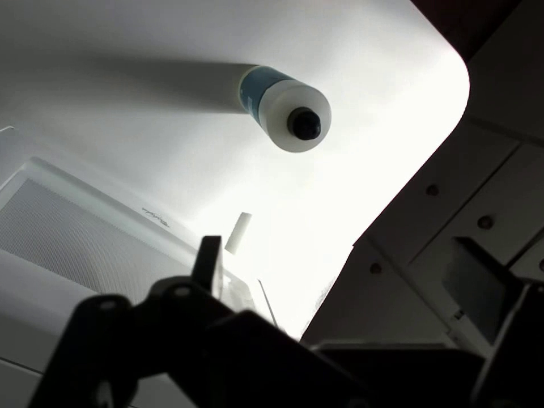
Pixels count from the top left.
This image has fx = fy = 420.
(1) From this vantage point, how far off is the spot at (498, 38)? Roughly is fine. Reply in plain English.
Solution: Estimated at 1258 millimetres.
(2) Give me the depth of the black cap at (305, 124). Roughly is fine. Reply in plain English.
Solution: It's about 358 millimetres away.
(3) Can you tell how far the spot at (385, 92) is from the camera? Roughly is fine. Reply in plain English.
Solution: Depth: 574 millimetres.
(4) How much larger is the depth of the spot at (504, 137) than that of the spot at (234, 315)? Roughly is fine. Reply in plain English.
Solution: 933 millimetres farther.
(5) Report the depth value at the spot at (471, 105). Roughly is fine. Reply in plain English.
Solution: Its depth is about 1179 millimetres.
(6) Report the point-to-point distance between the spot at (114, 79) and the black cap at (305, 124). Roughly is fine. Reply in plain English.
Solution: About 262 millimetres.
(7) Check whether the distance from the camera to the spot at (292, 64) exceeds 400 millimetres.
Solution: yes
